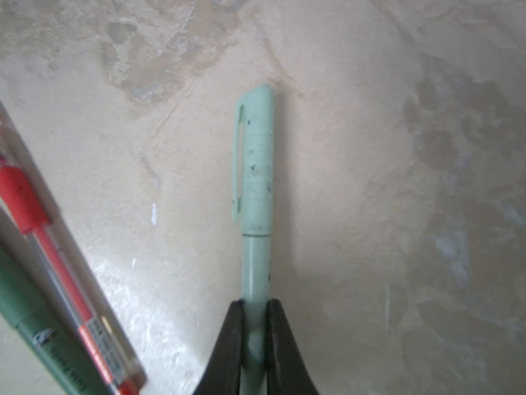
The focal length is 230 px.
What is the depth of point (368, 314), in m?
0.105
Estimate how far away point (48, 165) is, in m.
0.115
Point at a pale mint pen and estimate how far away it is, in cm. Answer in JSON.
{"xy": [255, 108], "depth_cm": 9.7}
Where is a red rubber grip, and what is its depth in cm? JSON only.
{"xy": [10, 182], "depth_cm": 10.6}
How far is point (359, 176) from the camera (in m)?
0.111
